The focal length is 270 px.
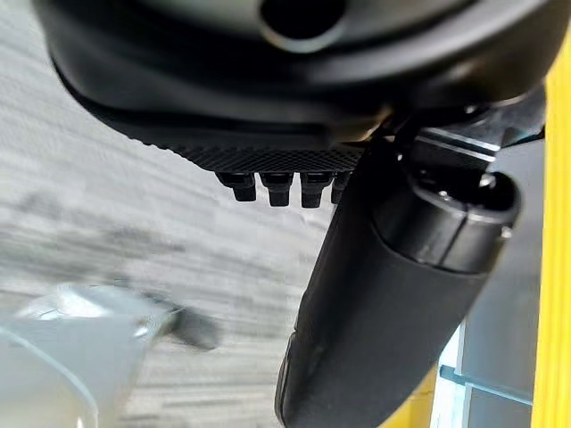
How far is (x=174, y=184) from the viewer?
63.5 cm

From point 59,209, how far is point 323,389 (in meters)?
0.645

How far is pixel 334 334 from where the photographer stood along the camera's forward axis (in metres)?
0.071

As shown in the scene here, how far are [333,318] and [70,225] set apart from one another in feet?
2.107

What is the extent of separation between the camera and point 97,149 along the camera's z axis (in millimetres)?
556

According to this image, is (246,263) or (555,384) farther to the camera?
(246,263)

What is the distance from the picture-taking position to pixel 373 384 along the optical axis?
0.245 feet

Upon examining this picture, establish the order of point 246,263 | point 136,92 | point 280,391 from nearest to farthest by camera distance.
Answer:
point 136,92
point 280,391
point 246,263

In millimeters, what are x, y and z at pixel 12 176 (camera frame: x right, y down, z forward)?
(-517, -91, 482)

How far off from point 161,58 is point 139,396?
723mm

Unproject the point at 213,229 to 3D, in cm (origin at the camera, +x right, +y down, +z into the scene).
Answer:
(-21.6, 0.7, 68.2)

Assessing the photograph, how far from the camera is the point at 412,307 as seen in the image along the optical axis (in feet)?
0.200

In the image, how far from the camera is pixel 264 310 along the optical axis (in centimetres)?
75.7

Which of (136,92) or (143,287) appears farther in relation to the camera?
(143,287)

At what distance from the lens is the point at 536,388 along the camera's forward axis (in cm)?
39.9

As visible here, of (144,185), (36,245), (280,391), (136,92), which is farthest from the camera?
(144,185)

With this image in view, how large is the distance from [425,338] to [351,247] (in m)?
0.028

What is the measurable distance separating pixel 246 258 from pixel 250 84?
0.704 metres

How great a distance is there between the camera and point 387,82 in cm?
4.6

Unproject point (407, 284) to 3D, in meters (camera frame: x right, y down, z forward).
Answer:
(0.023, 0.012, 0.058)

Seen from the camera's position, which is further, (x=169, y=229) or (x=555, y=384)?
(x=169, y=229)

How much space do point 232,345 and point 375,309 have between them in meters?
0.722

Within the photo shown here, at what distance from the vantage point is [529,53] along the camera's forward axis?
1.65 inches
